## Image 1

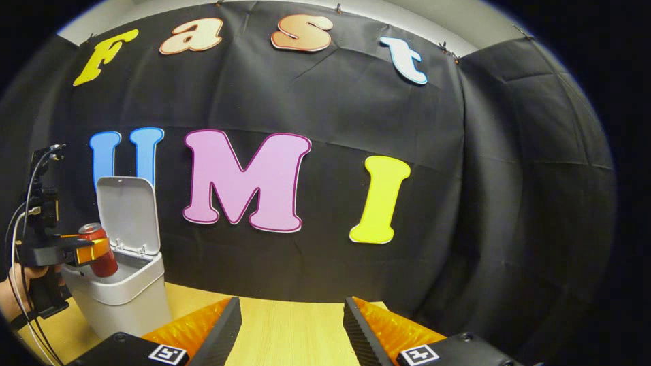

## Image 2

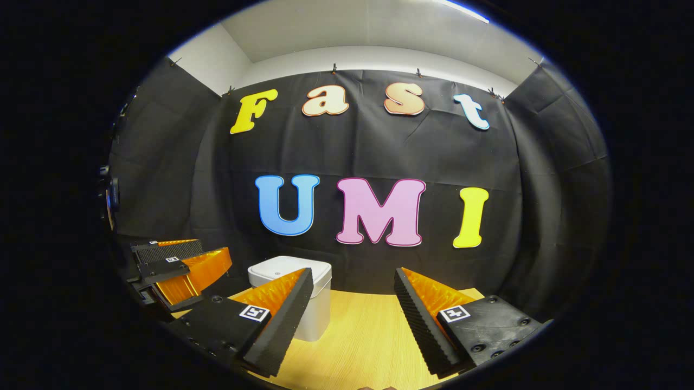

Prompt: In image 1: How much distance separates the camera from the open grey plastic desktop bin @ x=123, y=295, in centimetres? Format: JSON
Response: {"result_cm": 19}

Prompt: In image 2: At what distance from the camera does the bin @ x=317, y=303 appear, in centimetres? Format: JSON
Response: {"result_cm": 38}

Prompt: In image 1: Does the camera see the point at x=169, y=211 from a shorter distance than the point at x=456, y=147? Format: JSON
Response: {"result": true}

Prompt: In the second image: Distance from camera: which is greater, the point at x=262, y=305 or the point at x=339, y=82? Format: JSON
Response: {"result": "point at x=339, y=82"}

